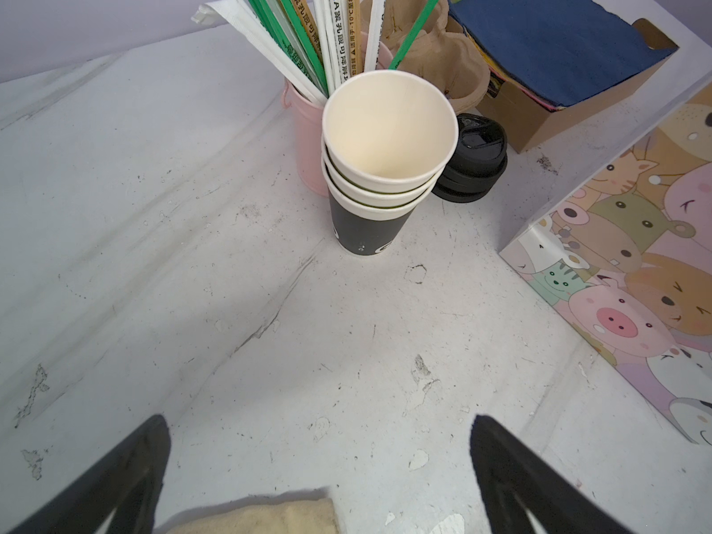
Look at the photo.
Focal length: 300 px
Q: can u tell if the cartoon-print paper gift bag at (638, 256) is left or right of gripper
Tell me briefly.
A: Right for the cartoon-print paper gift bag.
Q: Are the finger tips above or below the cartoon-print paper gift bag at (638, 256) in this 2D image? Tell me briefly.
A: In the 2D image, the finger tips are below the cartoon-print paper gift bag at (638, 256).
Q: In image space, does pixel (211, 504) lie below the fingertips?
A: Yes.
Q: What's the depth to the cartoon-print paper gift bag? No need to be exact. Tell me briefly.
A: 8 inches, roughly.
